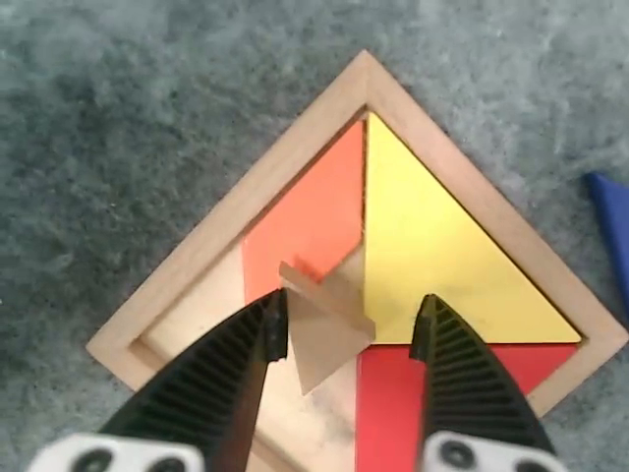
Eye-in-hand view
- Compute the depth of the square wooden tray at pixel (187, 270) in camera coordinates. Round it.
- Approximately 0.14 m.
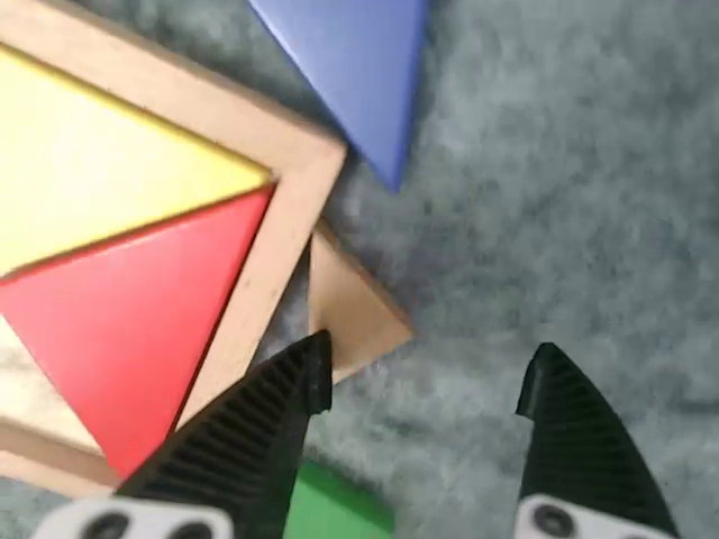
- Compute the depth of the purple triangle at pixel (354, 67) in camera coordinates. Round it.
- Approximately 0.09 m.
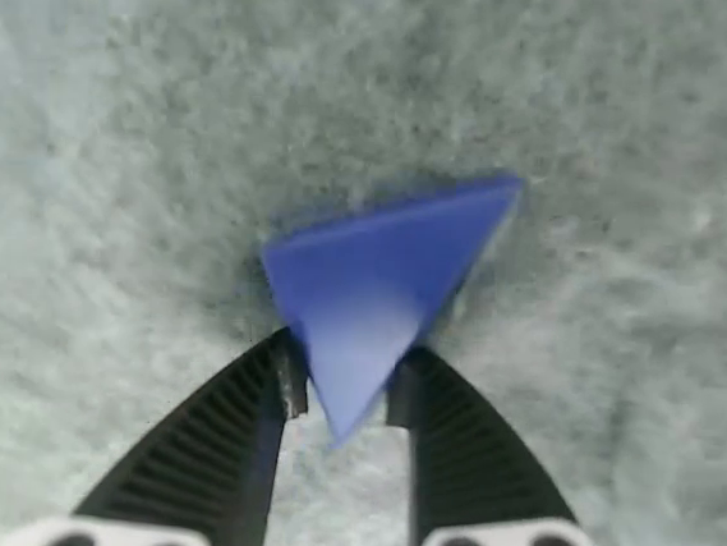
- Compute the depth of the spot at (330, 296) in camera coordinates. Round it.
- Approximately 0.10 m.
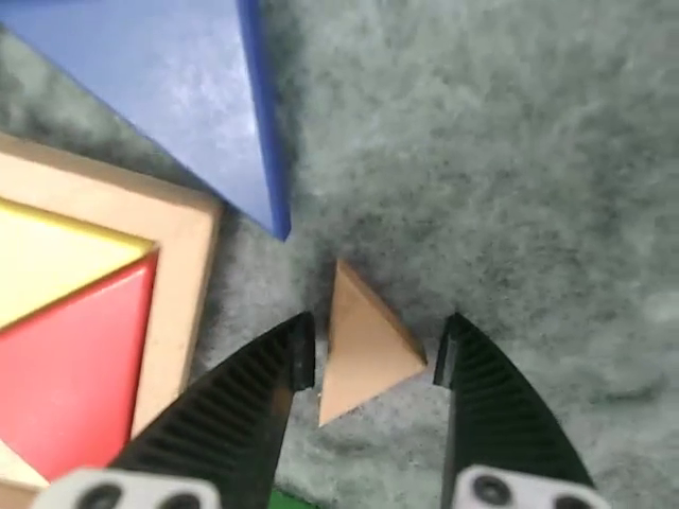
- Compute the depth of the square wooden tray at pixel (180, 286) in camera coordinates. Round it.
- Approximately 0.10 m.
